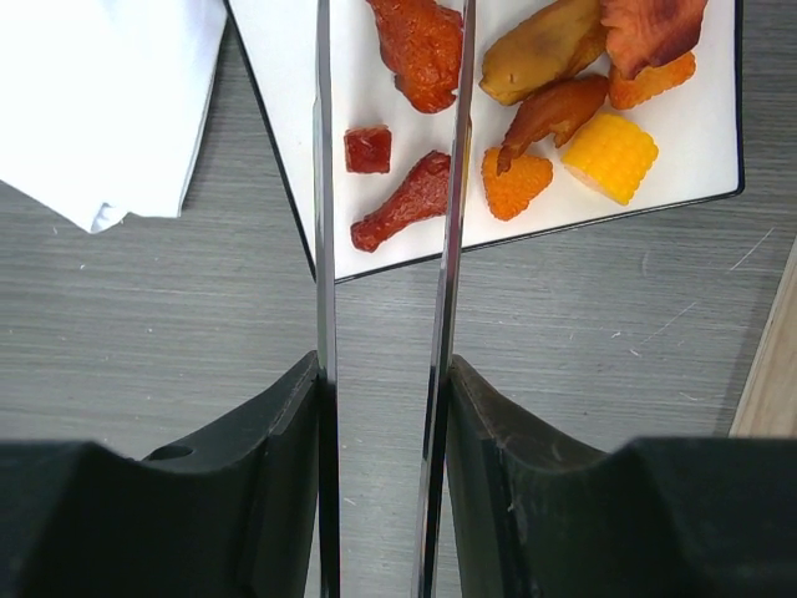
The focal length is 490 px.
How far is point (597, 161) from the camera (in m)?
0.210
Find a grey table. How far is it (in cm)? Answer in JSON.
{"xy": [150, 324], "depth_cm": 30.7}
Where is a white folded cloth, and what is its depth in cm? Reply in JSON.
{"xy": [100, 100], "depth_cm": 23.9}
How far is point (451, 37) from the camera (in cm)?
20.3
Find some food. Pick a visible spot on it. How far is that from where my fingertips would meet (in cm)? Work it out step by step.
Where the fingertips would meet: at (384, 363), depth ~ 14.9 cm
Food: at (544, 112), depth ~ 21.1 cm
Ahead = object depth - fingertip depth = 21.1 - 14.9 = 6.2 cm
Right of the fingertips ~ 6.9 cm
Down from the fingertips ~ -10.1 cm
Straight-line distance = sqrt(ahead**2 + right**2 + down**2) = sqrt(6.2**2 + 6.9**2 + (-10.1)**2) = 13.7 cm
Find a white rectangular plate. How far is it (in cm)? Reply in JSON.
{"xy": [697, 137], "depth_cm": 22.1}
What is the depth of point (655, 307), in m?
0.279
